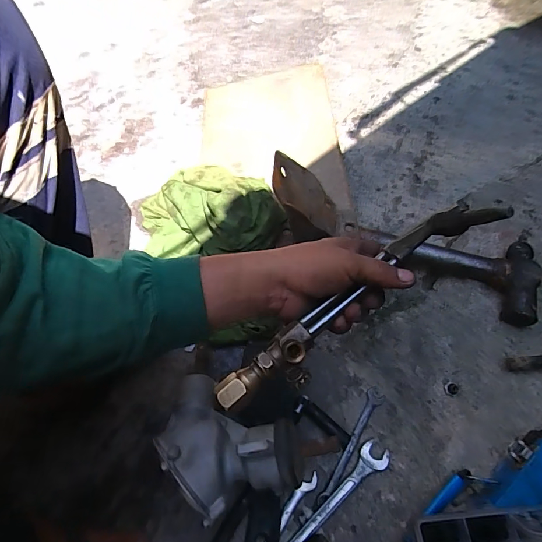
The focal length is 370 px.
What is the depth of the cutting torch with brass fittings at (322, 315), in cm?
30.7
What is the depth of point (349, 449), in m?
0.465
